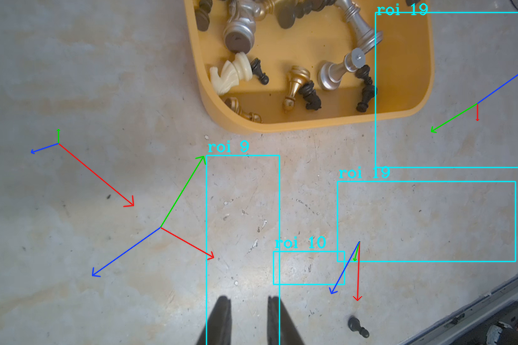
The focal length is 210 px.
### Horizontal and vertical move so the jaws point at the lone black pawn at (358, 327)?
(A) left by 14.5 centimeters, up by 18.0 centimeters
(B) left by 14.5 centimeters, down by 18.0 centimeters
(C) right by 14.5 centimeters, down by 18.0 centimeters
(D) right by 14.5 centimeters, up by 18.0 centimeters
(C) right by 14.5 centimeters, down by 18.0 centimeters

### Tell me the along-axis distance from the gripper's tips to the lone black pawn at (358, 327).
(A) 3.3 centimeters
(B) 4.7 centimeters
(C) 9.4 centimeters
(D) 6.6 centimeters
(C) 9.4 centimeters

